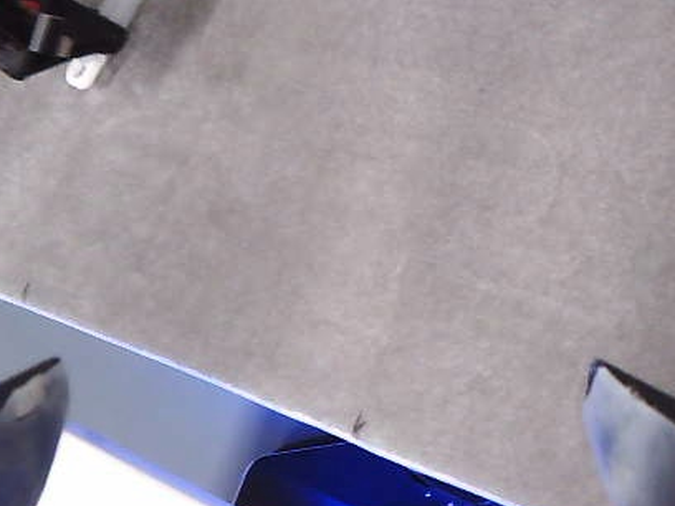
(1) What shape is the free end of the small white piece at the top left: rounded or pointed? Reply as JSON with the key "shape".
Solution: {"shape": "rounded"}
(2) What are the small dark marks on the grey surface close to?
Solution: the surface's edge
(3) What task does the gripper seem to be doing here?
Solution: unclear; it's open and holding nothing visible
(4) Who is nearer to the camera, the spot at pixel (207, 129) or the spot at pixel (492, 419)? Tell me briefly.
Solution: The spot at pixel (492, 419).
